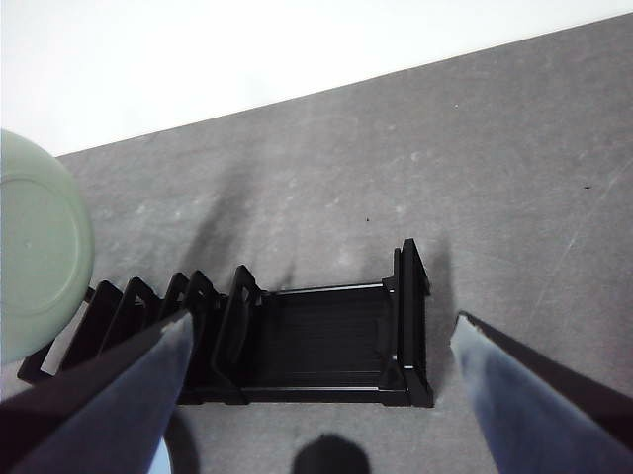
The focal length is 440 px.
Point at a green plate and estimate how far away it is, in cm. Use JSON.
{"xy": [39, 247], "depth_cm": 35.5}
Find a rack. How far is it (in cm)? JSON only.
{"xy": [297, 341], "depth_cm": 44.7}
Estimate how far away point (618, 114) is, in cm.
48.8
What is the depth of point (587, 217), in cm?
42.6
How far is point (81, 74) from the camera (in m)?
0.752
